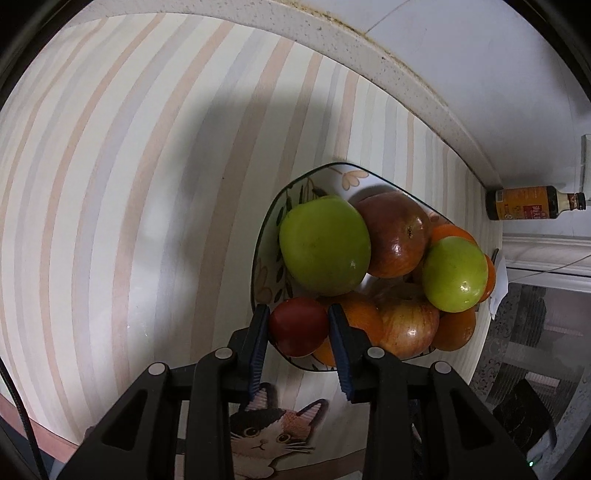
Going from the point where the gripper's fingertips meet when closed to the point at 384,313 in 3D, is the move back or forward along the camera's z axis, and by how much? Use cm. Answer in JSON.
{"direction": "forward", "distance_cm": 2.1}

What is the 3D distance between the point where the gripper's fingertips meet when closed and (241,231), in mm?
65

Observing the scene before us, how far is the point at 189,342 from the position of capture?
0.140 meters

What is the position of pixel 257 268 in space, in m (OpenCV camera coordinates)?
(-0.023, 0.010, 0.129)

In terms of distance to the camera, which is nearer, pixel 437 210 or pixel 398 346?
pixel 398 346

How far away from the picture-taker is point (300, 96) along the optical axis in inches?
6.48

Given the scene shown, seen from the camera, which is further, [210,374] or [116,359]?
[116,359]

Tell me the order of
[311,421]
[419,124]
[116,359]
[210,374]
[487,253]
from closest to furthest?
1. [210,374]
2. [116,359]
3. [311,421]
4. [419,124]
5. [487,253]

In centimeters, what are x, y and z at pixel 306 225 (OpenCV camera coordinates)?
(0.5, -1.3, 11.8)

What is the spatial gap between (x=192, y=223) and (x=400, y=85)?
0.262 m

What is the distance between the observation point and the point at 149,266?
12.7cm

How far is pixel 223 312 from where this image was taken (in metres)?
0.150

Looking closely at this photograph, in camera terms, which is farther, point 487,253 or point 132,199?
point 487,253

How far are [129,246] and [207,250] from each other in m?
0.057

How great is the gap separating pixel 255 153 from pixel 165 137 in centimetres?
6.8

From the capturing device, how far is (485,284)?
0.110 meters

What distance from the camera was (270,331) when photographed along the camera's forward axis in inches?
4.16

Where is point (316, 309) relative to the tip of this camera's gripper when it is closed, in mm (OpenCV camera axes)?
(10, -5, -21)

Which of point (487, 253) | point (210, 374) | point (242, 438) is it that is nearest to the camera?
point (210, 374)

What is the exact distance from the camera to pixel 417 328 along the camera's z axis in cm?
14.0

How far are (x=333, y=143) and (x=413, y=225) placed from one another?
10.1 centimetres

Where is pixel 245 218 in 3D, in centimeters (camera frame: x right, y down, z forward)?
(-3.6, -2.3, 15.3)

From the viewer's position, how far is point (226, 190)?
0.147 metres

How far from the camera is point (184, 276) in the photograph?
138 mm

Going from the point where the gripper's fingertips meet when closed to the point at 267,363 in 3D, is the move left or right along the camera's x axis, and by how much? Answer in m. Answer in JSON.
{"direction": "left", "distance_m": 0.023}

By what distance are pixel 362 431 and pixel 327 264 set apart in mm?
267

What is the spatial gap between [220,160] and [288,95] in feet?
0.279
